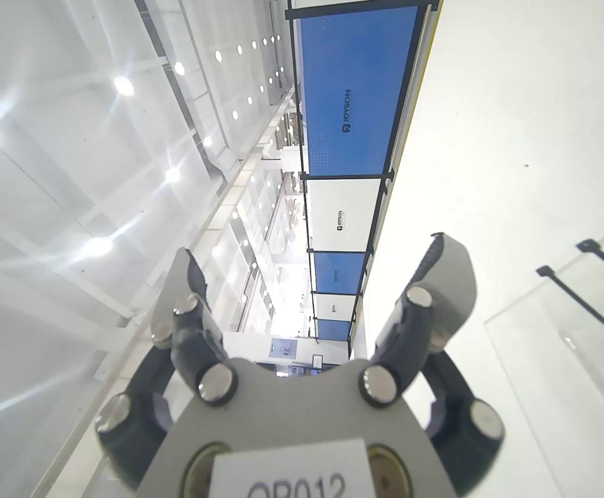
**depth from camera for the spot at <141, 129>
Report lengths in meters. No need to be exact. Use a full sentence.**
The depth at the spot at <141, 129> is 5.2 m.

**How far does the spot at <373, 163> lie from the point of view of this shot, in meters? No need to be exact. Use a full sentence.**
The spot at <373, 163> is at a depth of 2.4 m.

**how far away is the spot at <343, 249> from the spot at <373, 163>
Report lengths in meters. No need to be exact. Use a full sentence.**
The distance from the spot at <373, 163> to the spot at <343, 249> is 1.4 m.

**Compared with the spot at <101, 226>, is the spot at <172, 184> farther from the camera? Answer yes or no.**
Yes.

**So how far away from us is the spot at <68, 365> in this picture, in meters? No need to be exact. Use a full sentence.**
The depth at the spot at <68, 365> is 4.0 m.

